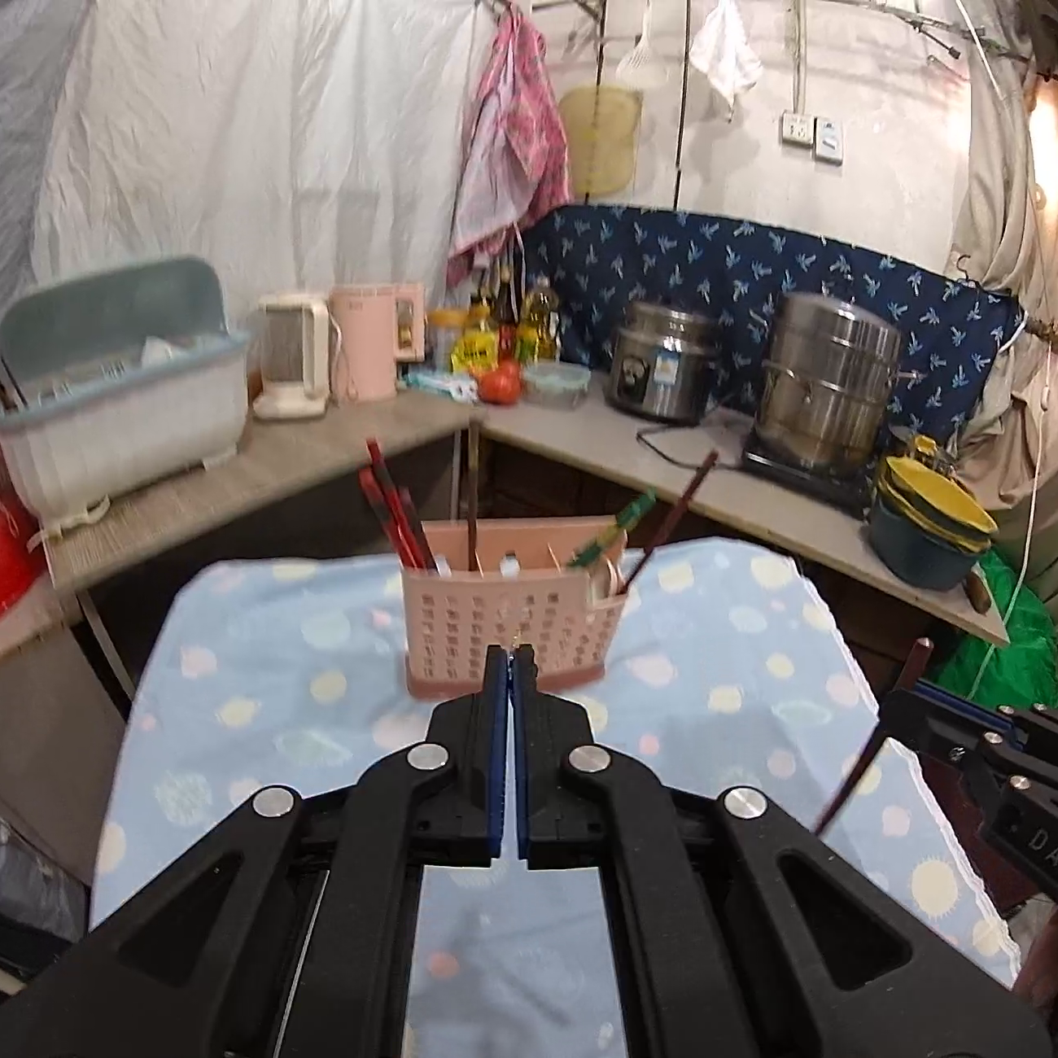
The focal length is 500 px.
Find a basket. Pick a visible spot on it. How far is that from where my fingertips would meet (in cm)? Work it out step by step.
Where the fingertips would meet: at (509, 659), depth: about 13.1 cm
Basket: at (548, 608), depth: about 38.4 cm
Forward = object depth - fingertip depth = 38.4 - 13.1 = 25.3 cm
Right of the fingertips: about 3.0 cm
Down from the fingertips: about 2.7 cm
Straight-line distance = sqrt(forward^2 + right^2 + down^2) = sqrt(25.3^2 + 3.0^2 + 2.7^2) = 25.6 cm
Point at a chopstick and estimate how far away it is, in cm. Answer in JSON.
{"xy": [688, 494], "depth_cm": 38.4}
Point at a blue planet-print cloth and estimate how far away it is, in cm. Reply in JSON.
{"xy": [272, 677], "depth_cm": 41.5}
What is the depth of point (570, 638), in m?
0.414
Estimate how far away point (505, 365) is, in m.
1.133
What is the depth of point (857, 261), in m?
0.861
